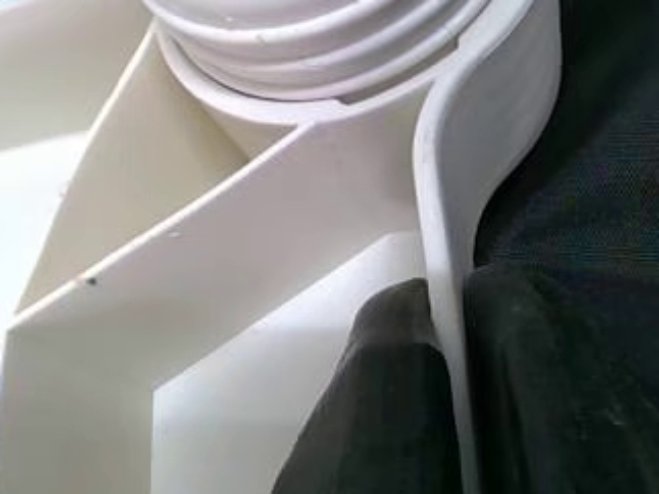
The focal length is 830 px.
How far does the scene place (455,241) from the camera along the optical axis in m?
0.096

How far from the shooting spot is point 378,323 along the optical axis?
0.082 m

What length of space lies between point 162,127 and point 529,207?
0.055 m

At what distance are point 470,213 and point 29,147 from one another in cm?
10.6

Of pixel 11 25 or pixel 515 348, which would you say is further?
pixel 11 25

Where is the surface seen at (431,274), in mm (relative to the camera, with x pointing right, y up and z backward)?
(11, -3, -90)

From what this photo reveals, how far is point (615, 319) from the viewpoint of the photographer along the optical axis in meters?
0.106

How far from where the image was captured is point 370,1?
0.291ft

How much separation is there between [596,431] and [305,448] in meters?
0.024

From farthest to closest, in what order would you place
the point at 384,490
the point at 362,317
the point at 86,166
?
the point at 86,166 → the point at 362,317 → the point at 384,490

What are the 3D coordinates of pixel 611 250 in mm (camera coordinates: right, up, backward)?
(38, 0, -111)

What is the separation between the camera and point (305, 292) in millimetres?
127

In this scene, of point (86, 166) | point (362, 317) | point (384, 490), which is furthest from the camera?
point (86, 166)

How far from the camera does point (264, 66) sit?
0.095 m

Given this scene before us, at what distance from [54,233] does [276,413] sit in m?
0.041

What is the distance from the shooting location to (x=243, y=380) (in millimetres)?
127

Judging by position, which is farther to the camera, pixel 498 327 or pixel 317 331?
pixel 317 331

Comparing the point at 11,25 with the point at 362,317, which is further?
the point at 11,25

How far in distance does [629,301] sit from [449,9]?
0.045 meters

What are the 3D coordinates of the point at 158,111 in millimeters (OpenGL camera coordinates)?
(-25, 20, -123)

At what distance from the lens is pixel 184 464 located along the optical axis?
0.415 ft

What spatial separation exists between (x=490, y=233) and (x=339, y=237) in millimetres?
22

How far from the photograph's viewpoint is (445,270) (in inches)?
3.51
